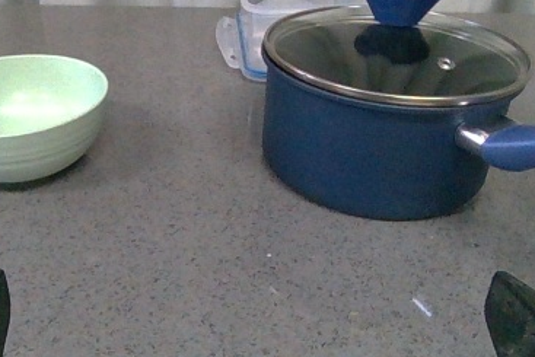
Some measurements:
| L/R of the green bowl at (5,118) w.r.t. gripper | left |
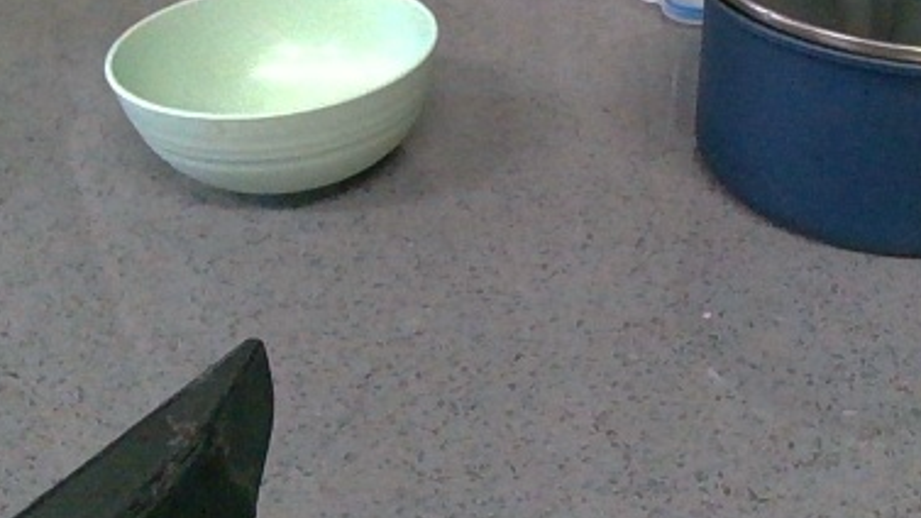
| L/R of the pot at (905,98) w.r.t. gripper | right |
